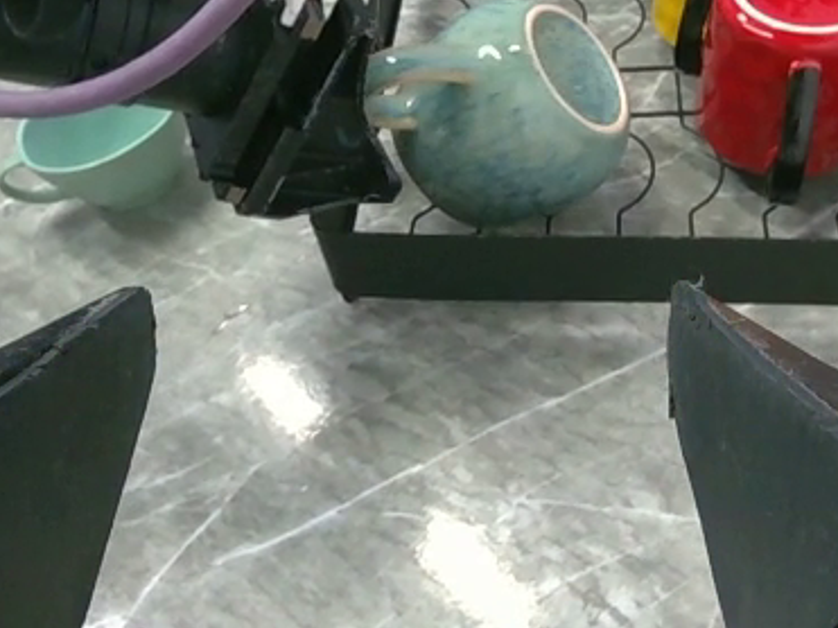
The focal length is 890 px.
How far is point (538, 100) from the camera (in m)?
0.39
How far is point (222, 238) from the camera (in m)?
0.51
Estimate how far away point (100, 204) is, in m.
0.51
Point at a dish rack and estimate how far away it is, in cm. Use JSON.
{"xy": [624, 267], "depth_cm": 40.8}
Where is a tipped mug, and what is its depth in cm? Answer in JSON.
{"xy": [511, 114], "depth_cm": 38.9}
